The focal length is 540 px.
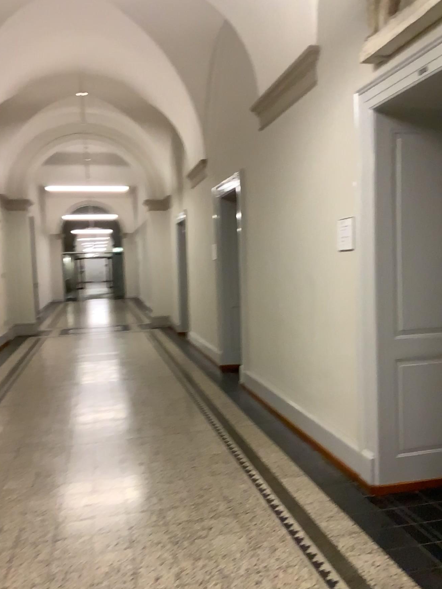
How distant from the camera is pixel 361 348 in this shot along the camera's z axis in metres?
3.33

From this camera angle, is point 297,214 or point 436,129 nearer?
point 436,129

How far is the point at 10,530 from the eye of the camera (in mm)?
3064

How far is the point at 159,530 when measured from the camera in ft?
9.73

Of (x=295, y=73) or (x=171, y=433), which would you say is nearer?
(x=295, y=73)

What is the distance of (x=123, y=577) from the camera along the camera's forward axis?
2522mm

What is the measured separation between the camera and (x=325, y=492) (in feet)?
11.2

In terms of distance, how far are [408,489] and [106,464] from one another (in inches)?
83.7

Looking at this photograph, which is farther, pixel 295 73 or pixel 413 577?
pixel 295 73

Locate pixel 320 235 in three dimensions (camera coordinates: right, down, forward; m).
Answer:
(0.73, -0.44, 3.95)

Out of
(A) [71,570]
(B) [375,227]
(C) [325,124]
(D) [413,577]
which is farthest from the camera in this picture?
(C) [325,124]

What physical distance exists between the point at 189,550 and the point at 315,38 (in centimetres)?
374

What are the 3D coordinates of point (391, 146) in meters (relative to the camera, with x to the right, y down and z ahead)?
(1.03, -0.90, 3.25)

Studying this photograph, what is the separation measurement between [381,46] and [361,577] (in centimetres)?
266

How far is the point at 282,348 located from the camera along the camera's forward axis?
14.8 ft

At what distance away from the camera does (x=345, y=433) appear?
3714 millimetres

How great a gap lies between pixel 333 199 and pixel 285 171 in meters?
0.83

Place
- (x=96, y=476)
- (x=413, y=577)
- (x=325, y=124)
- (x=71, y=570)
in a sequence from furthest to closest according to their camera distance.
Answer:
1. (x=325, y=124)
2. (x=96, y=476)
3. (x=71, y=570)
4. (x=413, y=577)

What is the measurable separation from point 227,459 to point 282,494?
2.54 feet

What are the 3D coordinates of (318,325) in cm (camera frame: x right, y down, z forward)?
(74, 24, 405)

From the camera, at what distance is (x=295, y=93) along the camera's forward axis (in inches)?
160

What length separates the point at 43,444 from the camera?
4506 millimetres

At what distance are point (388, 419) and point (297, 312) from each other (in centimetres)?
120
